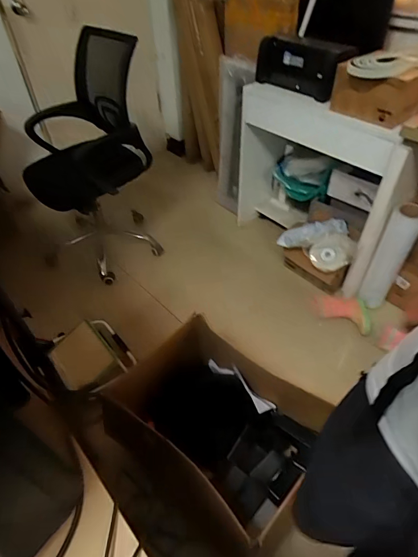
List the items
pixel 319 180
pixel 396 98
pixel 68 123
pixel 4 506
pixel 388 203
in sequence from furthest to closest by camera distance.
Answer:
pixel 68 123, pixel 319 180, pixel 388 203, pixel 396 98, pixel 4 506

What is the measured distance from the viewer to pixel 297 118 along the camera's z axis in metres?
1.485

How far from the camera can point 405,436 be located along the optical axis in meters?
0.389

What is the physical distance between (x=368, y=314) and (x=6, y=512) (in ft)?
5.072

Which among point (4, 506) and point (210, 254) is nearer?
point (4, 506)

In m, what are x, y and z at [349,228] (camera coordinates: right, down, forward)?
(0.671, -0.238, 1.700)

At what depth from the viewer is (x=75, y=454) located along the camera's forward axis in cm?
51.3

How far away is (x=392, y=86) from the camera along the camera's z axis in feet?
3.983

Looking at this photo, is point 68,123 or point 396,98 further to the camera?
point 68,123

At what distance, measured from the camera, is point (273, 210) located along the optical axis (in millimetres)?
2204

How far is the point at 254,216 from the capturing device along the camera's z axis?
224.7 centimetres

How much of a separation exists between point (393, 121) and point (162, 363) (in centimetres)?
119.6

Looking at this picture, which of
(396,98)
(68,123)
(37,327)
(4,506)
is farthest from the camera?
(68,123)

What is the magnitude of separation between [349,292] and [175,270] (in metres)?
0.942

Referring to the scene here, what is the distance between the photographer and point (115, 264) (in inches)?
74.50

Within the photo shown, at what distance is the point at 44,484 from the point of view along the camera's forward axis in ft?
1.534

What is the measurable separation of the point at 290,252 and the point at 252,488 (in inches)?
43.66

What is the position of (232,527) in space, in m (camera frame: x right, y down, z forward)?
(0.057, 0.616, 0.880)

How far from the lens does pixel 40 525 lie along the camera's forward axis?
1.445 ft

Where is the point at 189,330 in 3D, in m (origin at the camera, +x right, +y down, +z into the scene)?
(-0.065, 0.177, 1.209)

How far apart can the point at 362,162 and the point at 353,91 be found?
253 millimetres

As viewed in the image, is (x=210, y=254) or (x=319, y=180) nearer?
(x=319, y=180)

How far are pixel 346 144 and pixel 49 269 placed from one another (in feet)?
4.694
